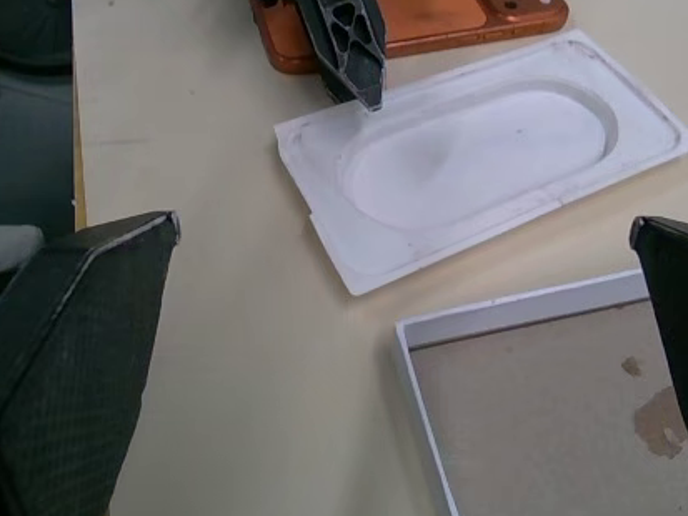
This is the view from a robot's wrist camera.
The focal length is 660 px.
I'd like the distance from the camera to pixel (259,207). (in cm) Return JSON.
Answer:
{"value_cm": 26.1}
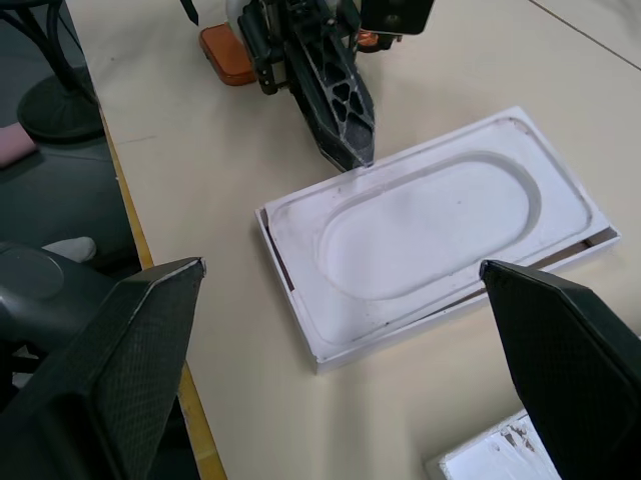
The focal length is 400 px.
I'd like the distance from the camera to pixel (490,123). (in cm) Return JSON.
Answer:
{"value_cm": 22.9}
